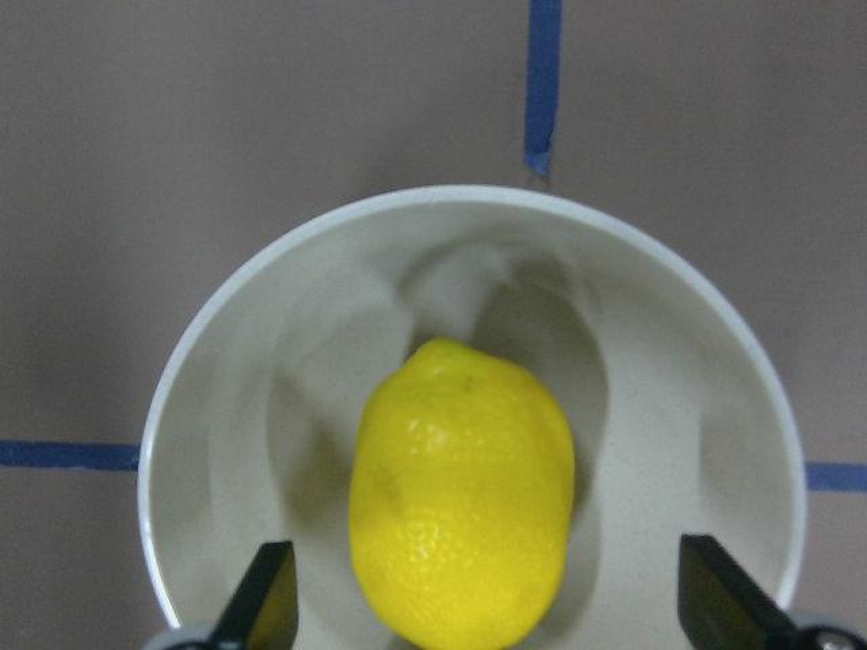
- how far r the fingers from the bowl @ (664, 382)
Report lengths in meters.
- 0.07 m
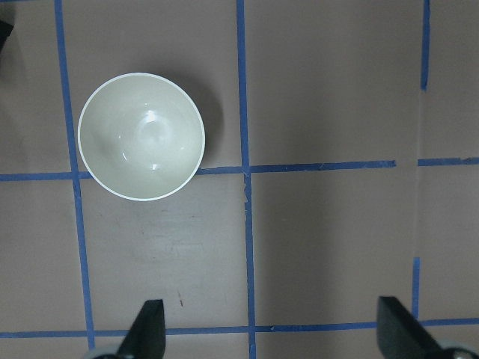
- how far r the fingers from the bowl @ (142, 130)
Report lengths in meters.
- 0.37 m
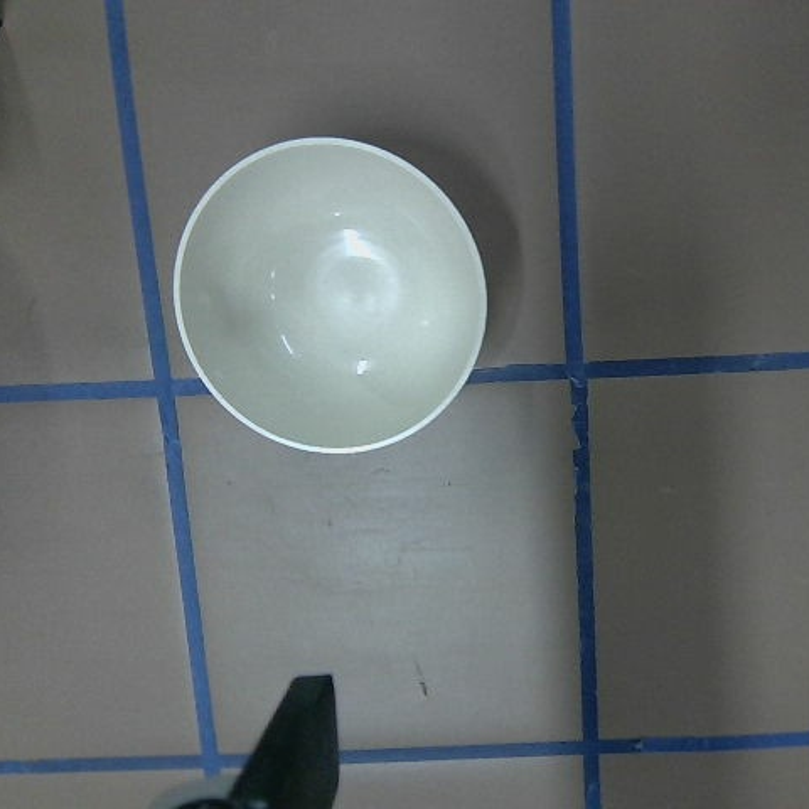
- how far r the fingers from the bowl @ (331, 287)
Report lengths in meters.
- 0.33 m
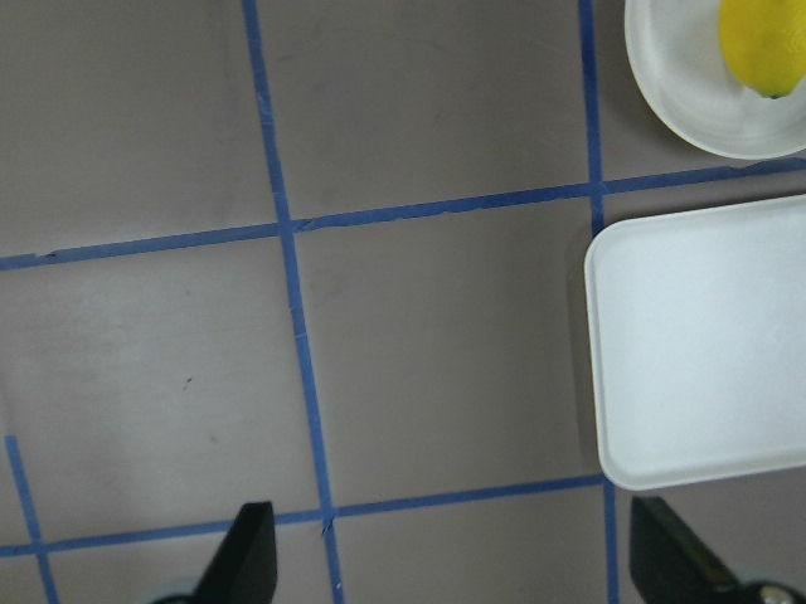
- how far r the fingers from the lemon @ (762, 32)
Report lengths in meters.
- 0.38 m
